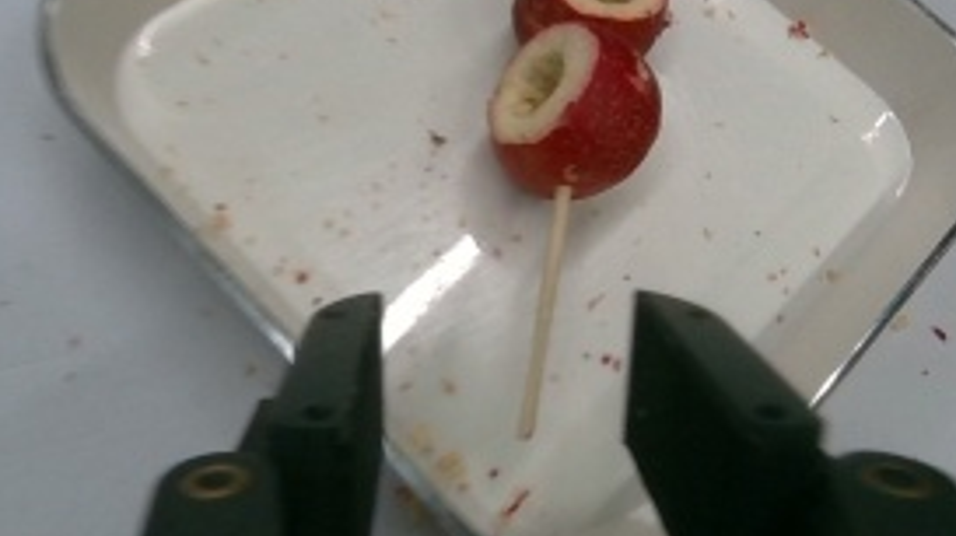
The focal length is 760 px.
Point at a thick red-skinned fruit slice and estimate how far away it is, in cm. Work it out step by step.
Pixel: (572, 103)
Endpoints: (536, 190), (612, 39)
Span in pixels = sqrt((612 - 536)^2 + (190 - 39)^2) = 169 px
Actual span ≈ 2.8 cm
Depth = focal length * actual span / span in pixels = 760 * 2.8 / 169 = 12.6 cm
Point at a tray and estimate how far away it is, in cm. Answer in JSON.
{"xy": [274, 26], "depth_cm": 15.8}
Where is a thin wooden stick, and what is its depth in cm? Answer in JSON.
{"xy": [565, 190], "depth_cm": 13.4}
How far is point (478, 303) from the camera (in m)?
0.14
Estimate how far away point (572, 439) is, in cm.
13.5
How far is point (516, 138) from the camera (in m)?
0.13
